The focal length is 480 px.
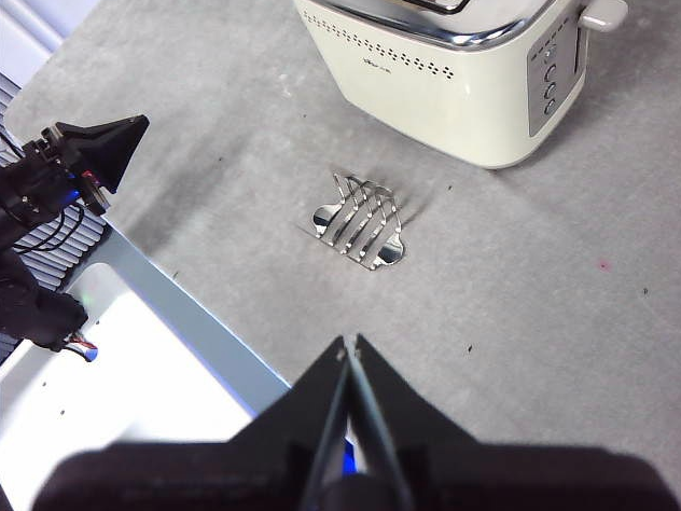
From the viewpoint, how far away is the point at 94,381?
0.556 meters

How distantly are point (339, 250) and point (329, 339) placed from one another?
0.093 metres

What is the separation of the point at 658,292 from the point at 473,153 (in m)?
0.191

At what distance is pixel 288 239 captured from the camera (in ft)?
1.756

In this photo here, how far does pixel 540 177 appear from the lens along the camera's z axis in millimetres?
459

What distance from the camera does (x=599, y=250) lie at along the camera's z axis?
1.361ft

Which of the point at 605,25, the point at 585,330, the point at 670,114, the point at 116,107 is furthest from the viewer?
the point at 116,107

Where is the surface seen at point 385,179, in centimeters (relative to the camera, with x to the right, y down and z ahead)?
(4.8, -8.2, 52.0)

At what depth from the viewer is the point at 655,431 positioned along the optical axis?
35.3 cm

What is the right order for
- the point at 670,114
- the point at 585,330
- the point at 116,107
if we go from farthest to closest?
the point at 116,107 → the point at 670,114 → the point at 585,330

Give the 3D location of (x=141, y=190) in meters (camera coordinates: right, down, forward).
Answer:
(-0.261, -0.086, 0.647)

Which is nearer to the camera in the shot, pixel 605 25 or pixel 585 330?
pixel 605 25

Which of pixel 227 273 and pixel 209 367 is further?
pixel 227 273

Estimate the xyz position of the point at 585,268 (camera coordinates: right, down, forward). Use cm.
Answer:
(20.9, 1.2, 41.3)

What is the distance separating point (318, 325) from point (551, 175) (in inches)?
10.45

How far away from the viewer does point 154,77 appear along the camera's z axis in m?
0.729

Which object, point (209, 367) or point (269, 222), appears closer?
point (209, 367)

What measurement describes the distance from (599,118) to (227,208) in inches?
16.03

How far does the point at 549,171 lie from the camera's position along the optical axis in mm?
457

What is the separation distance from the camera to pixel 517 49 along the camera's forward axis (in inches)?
13.01

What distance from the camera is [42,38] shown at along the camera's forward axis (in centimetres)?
128.9

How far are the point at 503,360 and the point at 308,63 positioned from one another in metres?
0.440

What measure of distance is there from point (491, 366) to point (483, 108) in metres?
0.212
